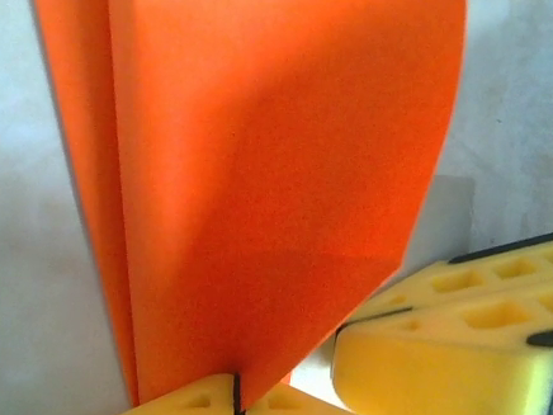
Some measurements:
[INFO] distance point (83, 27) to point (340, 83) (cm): 4.0
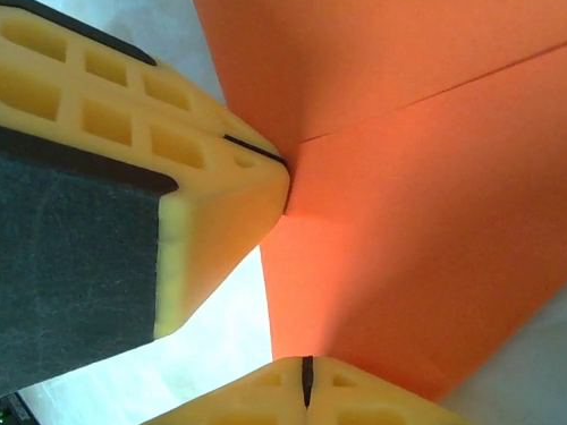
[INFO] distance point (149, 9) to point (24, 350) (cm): 9.5
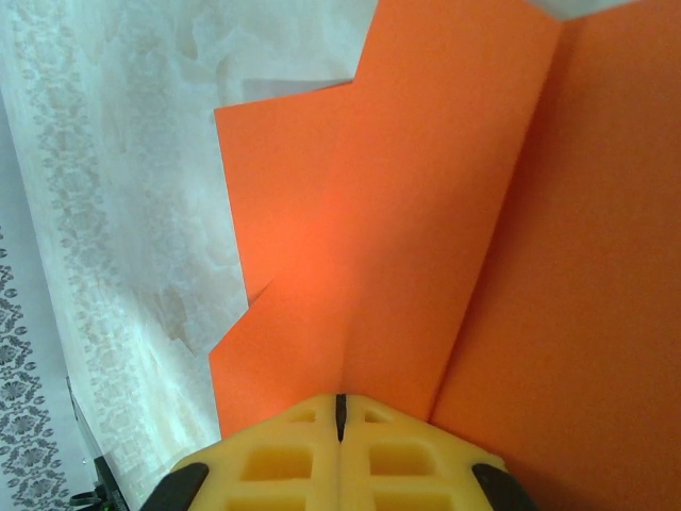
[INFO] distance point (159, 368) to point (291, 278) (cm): 15.4
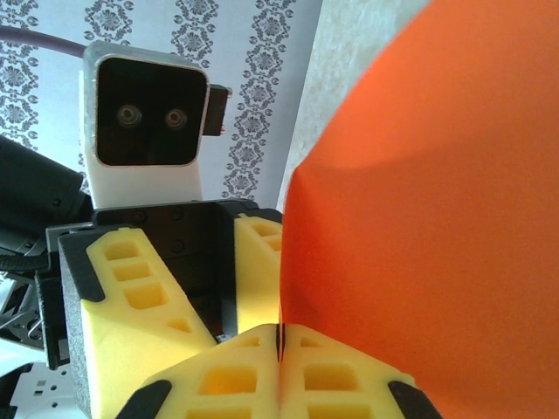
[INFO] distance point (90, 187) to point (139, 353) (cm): 7.8
